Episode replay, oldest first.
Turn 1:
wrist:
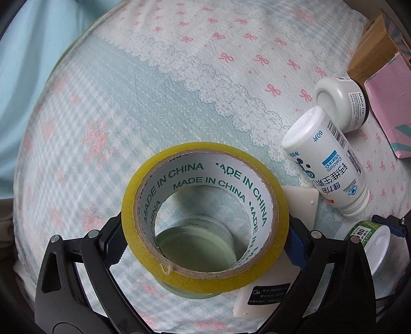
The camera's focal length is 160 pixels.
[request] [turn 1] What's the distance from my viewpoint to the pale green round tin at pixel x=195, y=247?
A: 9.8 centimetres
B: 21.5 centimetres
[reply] A
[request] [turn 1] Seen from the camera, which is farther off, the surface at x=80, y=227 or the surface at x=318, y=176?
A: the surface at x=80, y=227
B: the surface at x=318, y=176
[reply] A
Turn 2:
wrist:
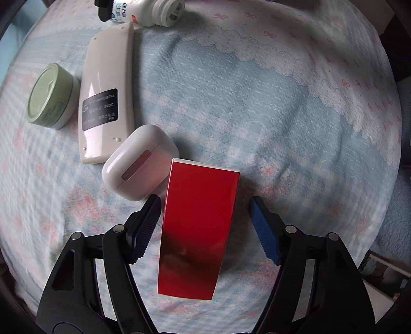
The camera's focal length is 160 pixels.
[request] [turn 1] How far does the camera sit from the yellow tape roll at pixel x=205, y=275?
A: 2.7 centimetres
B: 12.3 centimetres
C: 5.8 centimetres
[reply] C
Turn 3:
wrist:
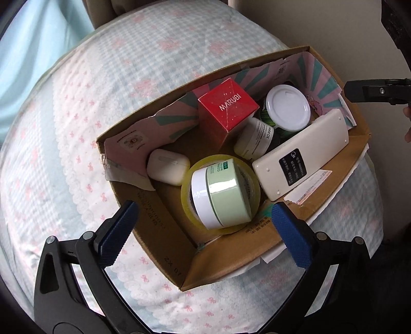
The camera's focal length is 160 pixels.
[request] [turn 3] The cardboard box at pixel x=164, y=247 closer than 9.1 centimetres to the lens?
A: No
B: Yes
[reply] A
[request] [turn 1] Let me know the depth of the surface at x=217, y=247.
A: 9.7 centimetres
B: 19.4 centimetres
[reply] A
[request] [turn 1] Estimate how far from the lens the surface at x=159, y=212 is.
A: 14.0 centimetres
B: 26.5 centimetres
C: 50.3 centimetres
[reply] A
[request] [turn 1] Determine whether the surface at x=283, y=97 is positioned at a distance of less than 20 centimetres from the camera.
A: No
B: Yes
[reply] B
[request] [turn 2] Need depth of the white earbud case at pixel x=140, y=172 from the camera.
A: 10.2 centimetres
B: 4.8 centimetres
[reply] A
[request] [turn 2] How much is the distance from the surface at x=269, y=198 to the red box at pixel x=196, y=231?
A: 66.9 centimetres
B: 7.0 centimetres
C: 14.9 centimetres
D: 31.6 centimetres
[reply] B
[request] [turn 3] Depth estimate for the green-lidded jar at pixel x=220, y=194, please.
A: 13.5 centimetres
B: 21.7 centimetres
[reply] A
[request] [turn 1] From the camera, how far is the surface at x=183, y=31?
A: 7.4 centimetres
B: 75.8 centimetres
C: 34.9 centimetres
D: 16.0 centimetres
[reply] D
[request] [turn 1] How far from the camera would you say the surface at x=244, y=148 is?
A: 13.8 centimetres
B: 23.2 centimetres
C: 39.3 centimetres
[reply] A
